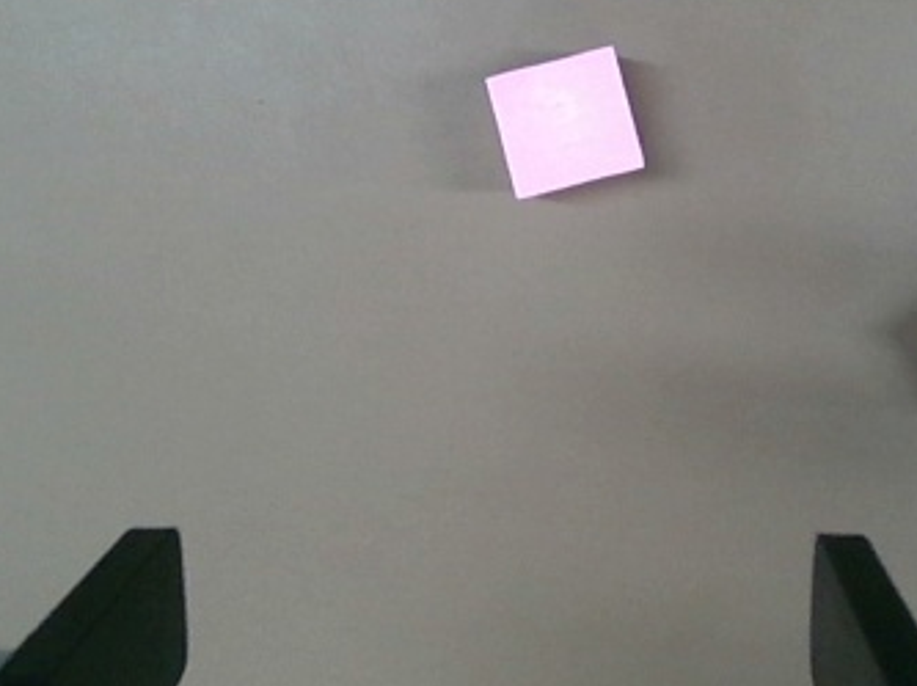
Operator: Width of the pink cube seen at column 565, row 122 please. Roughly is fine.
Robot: 6 centimetres
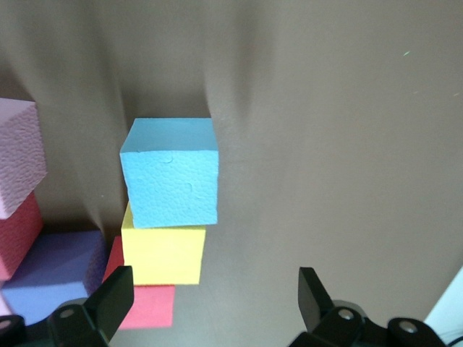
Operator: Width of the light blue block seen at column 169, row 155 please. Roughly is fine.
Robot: 6 centimetres
